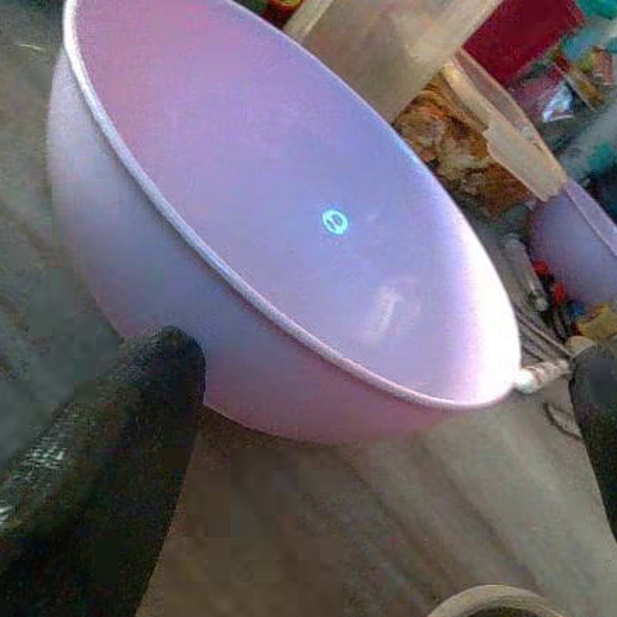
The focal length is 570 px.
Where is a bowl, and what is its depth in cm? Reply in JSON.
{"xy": [241, 206], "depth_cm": 19.8}
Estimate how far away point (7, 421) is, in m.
0.12
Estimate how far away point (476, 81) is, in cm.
44.3
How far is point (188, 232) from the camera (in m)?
0.09
